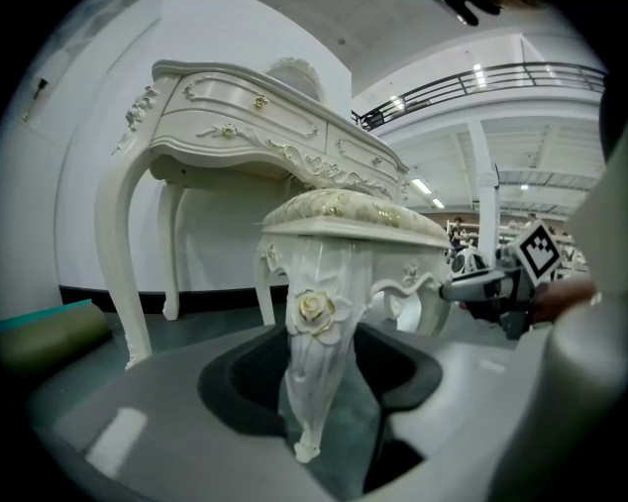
In this photo, of the spot at <380, 190> and the spot at <424, 180>, the one closer to the camera is the spot at <380, 190>.
In this photo, of the spot at <299, 322> and the spot at <233, 320>, the one closer to the camera is the spot at <299, 322>.
In this photo, of the spot at <395, 337> and the spot at <351, 165>, the one closer to the camera is the spot at <395, 337>.
The z-distance from the camera to the spot at <357, 134> is 40.2 centimeters.
Measured in 3D, the distance from the spot at <299, 322> to the spot at <395, 337> is 5.3 centimeters.
Measured in 3D, the distance from the spot at <351, 165> to the spot at <357, 134> is 12.3 centimeters.
